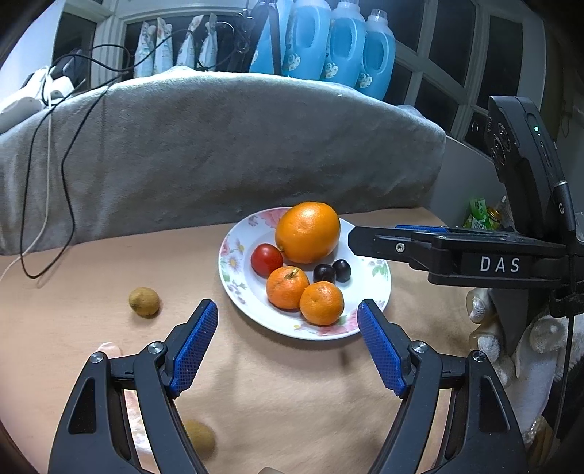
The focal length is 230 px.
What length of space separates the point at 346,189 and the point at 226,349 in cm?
27.2

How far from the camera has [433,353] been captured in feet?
0.21

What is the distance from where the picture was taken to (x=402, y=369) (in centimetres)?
6.5

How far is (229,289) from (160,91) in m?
0.20

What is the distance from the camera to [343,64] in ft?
1.29

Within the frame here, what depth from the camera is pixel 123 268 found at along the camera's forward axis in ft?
0.67

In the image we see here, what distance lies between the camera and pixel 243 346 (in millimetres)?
176

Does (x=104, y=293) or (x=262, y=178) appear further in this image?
(x=262, y=178)

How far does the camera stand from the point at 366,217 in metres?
0.36

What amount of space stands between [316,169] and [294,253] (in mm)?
127

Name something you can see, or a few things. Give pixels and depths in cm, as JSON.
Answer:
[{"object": "bench", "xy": [110, 263], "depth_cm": 20.4}, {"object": "plate", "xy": [234, 288], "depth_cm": 18.9}, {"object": "tomato", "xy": [266, 259], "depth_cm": 22.2}]

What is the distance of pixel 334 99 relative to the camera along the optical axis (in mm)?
223

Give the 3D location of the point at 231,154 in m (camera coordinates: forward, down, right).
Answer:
(0.232, -0.098, -0.063)

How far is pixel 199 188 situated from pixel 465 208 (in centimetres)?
73.8

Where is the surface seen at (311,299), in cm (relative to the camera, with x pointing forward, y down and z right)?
(17.3, 4.5, 1.8)

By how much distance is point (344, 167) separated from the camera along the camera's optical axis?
297mm

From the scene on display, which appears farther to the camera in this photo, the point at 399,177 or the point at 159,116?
the point at 399,177

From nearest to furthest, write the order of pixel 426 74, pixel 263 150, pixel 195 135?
pixel 195 135 < pixel 263 150 < pixel 426 74
